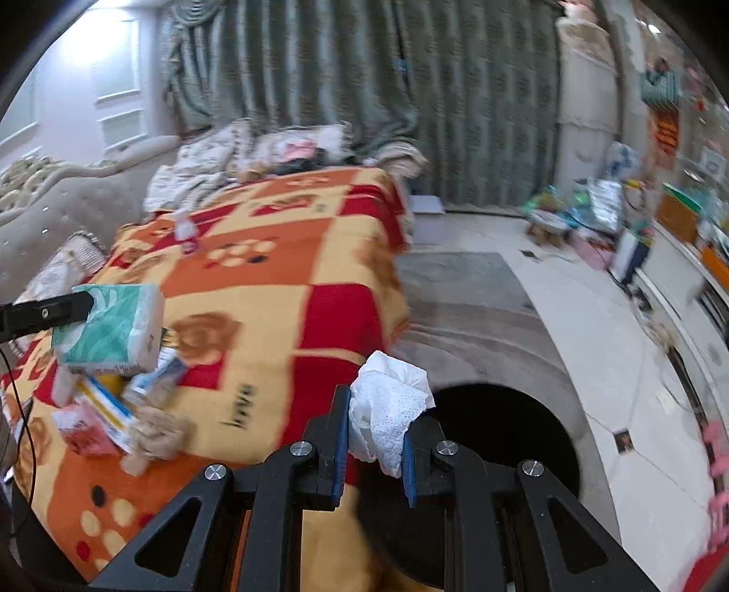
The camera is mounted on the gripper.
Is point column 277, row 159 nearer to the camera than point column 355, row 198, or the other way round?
point column 355, row 198
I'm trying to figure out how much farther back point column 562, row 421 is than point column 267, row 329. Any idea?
roughly 0.335 m
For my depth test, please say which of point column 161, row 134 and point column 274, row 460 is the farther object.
point column 161, row 134
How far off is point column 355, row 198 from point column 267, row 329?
roughly 0.474 m
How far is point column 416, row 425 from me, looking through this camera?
roughly 0.089 m
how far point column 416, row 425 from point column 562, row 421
roughly 0.849 m
